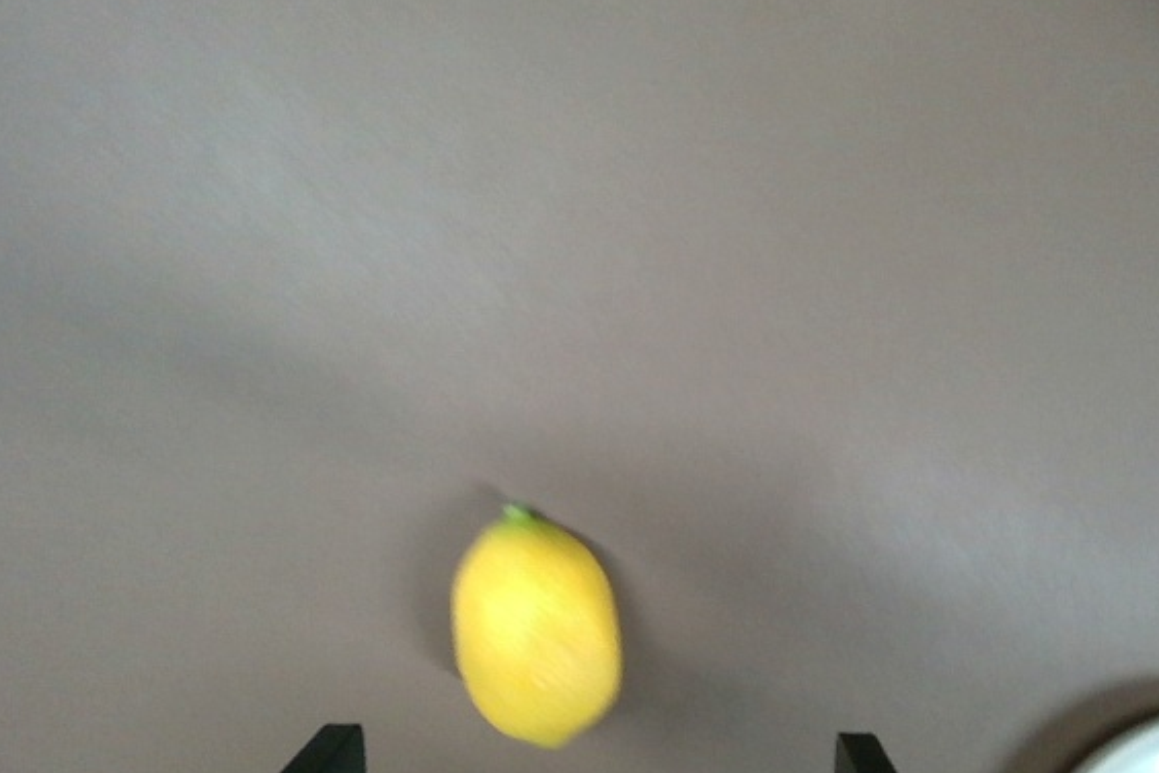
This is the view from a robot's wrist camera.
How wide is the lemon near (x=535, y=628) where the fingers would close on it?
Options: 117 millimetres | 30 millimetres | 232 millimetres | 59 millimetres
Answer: 59 millimetres
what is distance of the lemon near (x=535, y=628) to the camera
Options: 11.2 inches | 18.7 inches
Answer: 11.2 inches
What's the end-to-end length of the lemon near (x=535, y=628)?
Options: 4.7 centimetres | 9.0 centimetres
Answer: 9.0 centimetres
